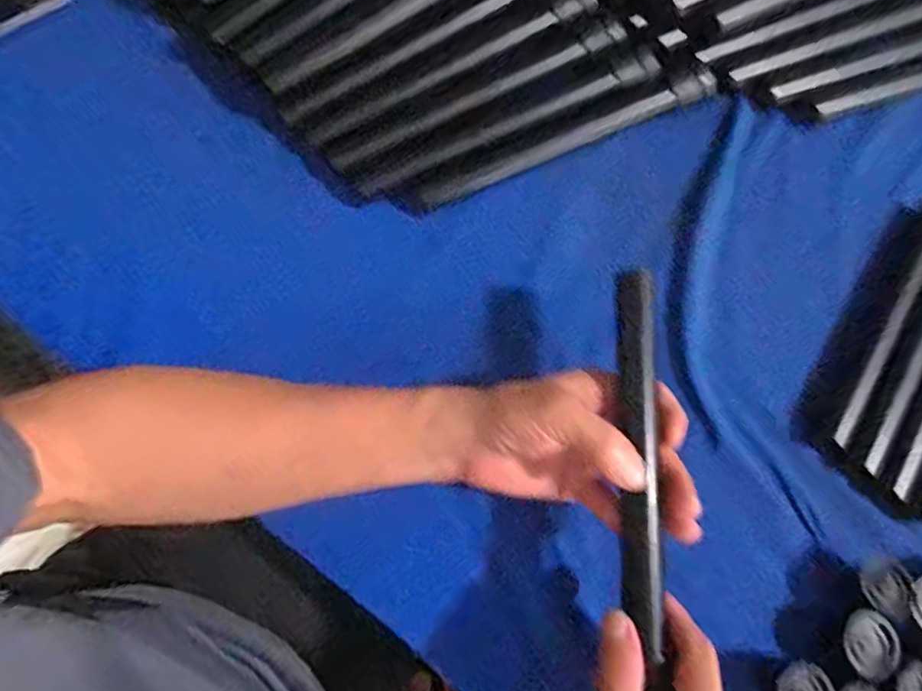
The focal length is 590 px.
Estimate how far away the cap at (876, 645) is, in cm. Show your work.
Endpoints: (872, 610), (872, 682)
Real size: about 4.5 cm
Apparent size = 682 - 610 = 72 px
Distance from the camera = focal length * real size / apparent size = 590 * 4.5 / 72 = 36.9 cm
